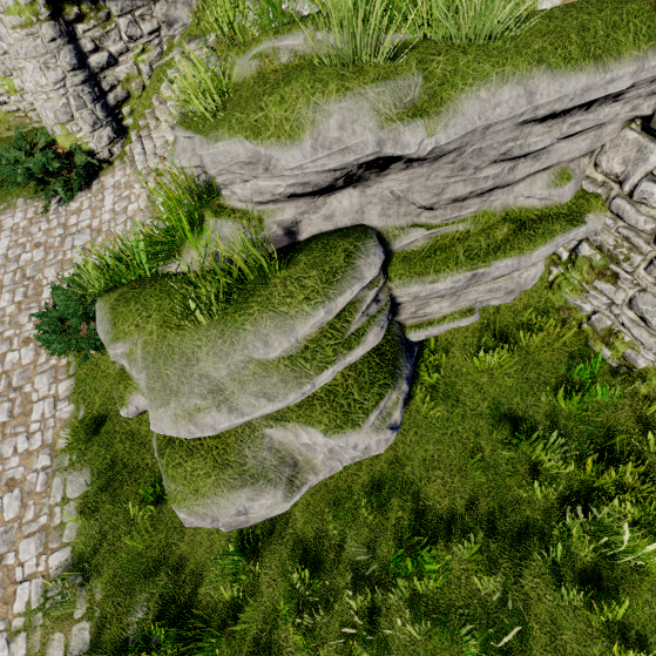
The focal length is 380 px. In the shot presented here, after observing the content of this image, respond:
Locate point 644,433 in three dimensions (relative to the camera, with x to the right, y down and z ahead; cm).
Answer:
(417, 139, 512)

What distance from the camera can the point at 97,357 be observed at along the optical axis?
671cm

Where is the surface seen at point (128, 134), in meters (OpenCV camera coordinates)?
(-5.39, -5.22, 9.90)

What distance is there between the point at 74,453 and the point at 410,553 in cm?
514

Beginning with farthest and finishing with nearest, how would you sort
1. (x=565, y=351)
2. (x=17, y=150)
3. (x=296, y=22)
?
(x=17, y=150) > (x=565, y=351) > (x=296, y=22)

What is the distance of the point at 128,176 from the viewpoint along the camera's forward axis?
910 cm

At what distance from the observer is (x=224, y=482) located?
162 inches

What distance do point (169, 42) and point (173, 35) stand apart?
0.19 m

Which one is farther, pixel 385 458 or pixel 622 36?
pixel 385 458

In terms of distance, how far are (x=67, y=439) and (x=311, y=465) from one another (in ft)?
13.1

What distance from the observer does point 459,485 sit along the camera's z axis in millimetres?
5132

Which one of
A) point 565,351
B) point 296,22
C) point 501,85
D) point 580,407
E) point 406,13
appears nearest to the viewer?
point 501,85

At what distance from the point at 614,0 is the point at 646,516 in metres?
5.65

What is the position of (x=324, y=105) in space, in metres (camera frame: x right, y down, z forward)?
(-0.04, -2.15, 3.61)

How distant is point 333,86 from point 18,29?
904 cm

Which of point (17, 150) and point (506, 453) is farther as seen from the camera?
point (17, 150)

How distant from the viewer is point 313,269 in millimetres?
3871

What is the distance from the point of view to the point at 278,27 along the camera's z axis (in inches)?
171

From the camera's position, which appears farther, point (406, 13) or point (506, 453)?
point (506, 453)

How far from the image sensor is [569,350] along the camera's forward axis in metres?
5.80

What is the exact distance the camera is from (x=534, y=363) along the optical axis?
5888 millimetres

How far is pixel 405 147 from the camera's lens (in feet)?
12.2

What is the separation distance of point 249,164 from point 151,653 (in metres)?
5.78
